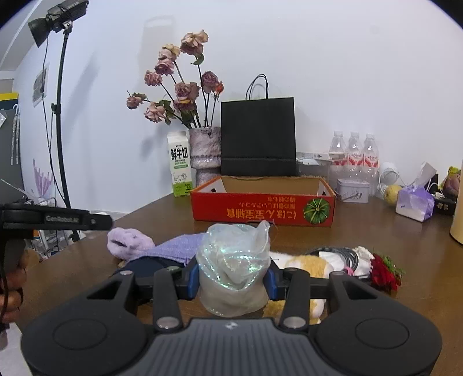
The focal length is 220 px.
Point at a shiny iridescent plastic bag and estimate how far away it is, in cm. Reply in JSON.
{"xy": [232, 255], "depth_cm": 11.6}
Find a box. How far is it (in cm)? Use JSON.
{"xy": [282, 200], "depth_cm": 44.3}
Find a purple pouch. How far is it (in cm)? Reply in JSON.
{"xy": [415, 202], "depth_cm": 42.3}
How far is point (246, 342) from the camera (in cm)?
4.8
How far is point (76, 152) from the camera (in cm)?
109.8
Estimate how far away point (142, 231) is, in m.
0.463
